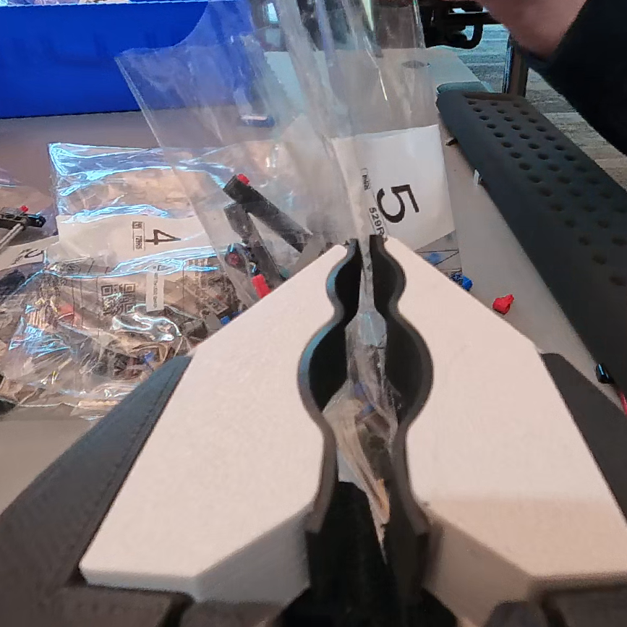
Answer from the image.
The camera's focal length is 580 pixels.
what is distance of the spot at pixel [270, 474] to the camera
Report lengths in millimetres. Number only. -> 76
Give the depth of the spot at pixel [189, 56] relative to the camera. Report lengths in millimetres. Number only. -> 180
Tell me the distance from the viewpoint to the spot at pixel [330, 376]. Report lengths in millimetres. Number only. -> 105
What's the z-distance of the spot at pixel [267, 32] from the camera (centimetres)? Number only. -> 14.9
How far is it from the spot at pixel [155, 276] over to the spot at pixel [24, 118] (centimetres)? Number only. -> 40.2
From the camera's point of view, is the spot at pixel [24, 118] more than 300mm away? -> Yes.
